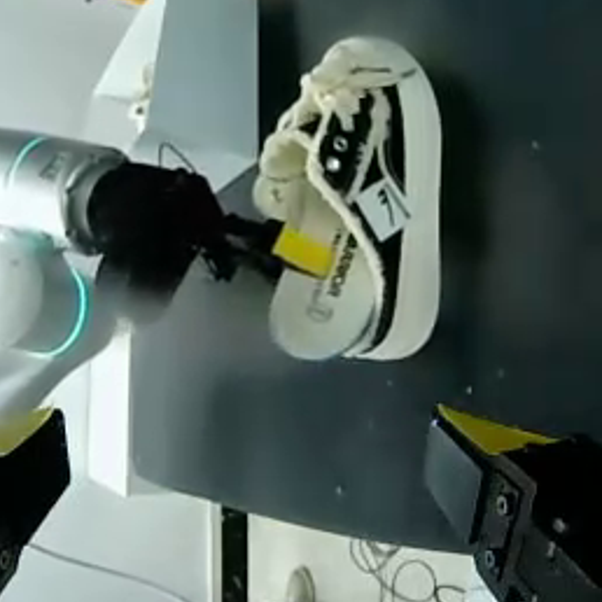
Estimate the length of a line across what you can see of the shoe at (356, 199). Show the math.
True size ≈ 13.4 cm
Endpoints: (253, 199), (439, 199)
Size in the image = 439 − 253 = 186 px
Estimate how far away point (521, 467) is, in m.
0.072
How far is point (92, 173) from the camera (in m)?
0.380
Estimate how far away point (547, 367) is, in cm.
23.6
